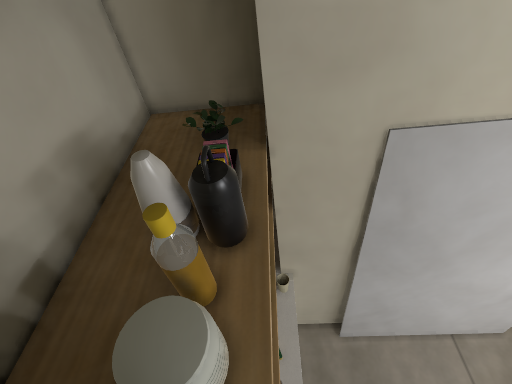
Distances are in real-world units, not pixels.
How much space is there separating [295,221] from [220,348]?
0.879 m

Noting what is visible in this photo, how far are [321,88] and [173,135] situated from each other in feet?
2.020

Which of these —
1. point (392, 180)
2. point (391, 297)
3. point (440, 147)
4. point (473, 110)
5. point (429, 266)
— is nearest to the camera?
point (473, 110)

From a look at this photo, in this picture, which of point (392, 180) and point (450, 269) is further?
point (450, 269)

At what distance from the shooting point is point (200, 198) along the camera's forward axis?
583 mm

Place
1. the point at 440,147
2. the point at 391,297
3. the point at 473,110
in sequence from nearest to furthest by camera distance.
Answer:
the point at 473,110
the point at 440,147
the point at 391,297

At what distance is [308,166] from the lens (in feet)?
3.450

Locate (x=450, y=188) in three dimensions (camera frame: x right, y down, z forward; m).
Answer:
(0.773, -0.014, 1.090)

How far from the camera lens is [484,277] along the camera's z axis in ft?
5.017

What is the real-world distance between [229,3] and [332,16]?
45.0 centimetres

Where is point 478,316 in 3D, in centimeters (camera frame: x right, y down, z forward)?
(151.1, 84.5, 186.2)

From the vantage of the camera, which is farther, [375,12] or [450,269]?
[450,269]

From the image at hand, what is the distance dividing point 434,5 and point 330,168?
55.2 cm

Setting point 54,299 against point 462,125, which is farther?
point 462,125

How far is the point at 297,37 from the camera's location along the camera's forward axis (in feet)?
2.405

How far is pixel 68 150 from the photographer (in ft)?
2.512

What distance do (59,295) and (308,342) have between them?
77.05 inches

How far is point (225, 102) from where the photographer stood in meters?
1.232

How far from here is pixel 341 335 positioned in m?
2.127

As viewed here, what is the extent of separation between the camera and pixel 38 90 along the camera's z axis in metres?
0.681

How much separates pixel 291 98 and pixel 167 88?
61.6cm

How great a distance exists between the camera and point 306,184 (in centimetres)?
112.0

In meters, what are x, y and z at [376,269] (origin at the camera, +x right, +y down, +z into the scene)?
(0.656, 0.422, 1.493)
